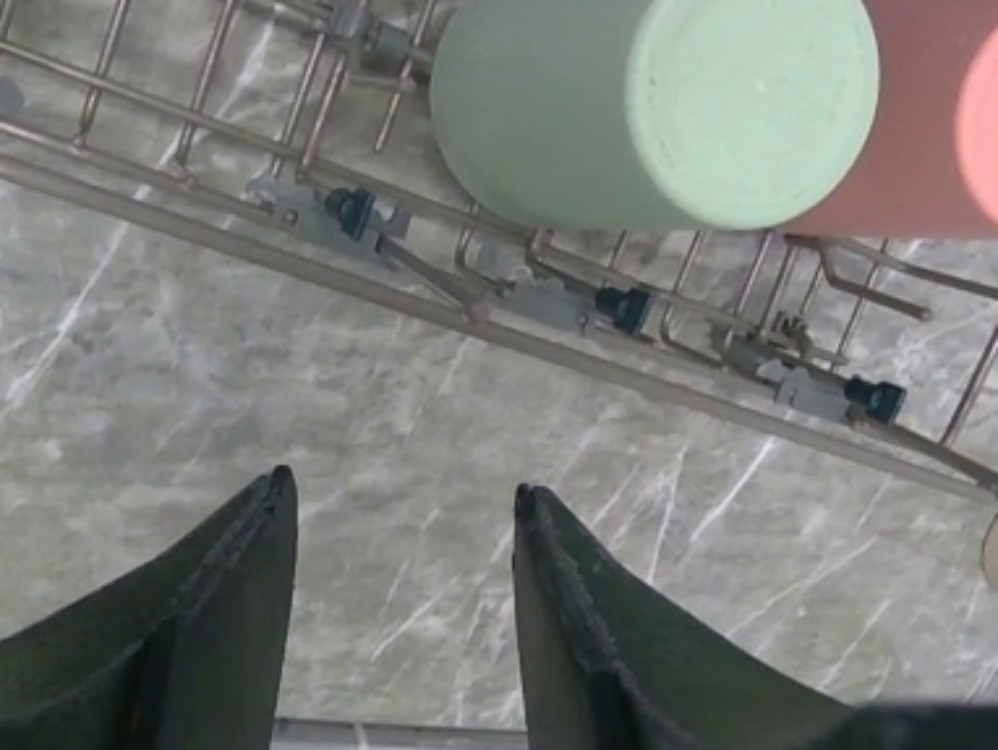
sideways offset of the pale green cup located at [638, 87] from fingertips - right by 4.4 cm
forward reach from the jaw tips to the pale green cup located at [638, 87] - 10.0 cm
